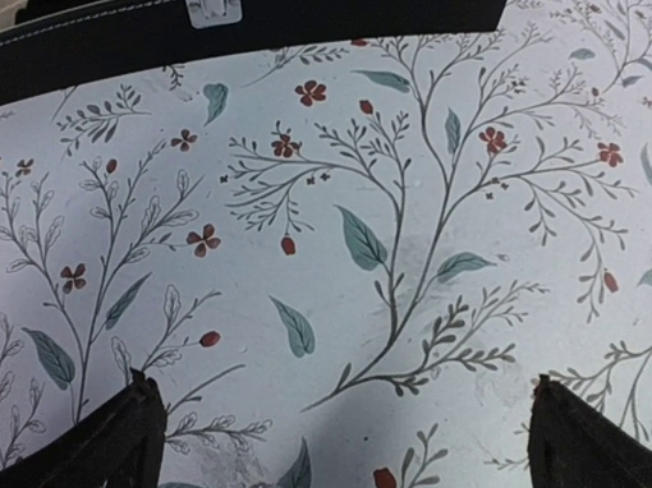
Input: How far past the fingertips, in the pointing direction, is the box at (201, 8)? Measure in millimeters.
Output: 151 mm
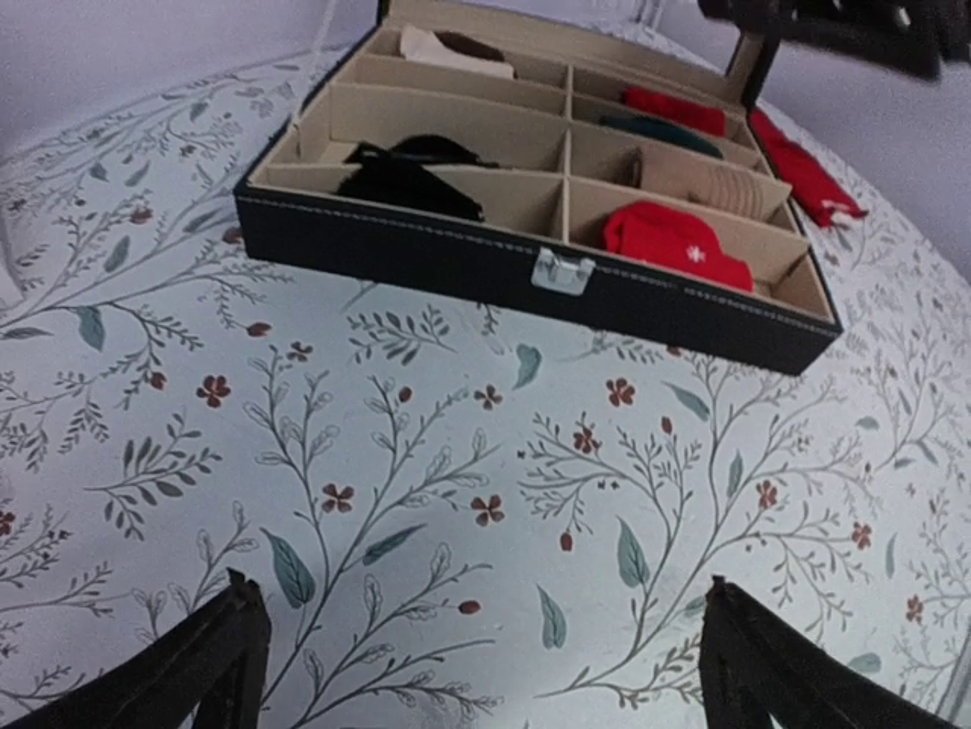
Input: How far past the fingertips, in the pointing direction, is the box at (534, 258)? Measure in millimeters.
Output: 173 mm
